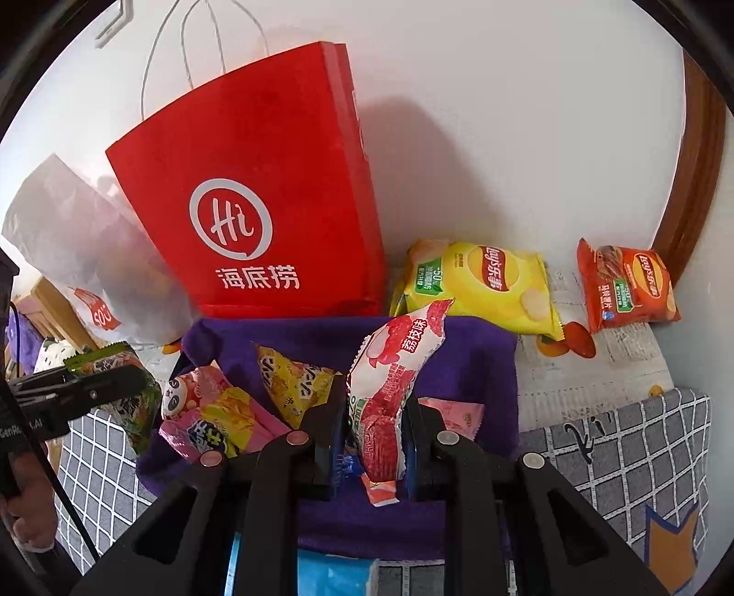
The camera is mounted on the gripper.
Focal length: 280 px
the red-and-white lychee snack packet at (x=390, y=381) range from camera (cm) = 8.7
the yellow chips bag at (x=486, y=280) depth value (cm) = 27.5
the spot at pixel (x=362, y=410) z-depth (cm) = 8.7
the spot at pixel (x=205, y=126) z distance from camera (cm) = 13.8
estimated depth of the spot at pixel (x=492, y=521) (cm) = 4.5
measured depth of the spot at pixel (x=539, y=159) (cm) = 24.7
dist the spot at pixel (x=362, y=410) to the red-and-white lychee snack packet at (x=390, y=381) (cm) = 1.3
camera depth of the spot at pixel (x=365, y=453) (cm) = 8.3
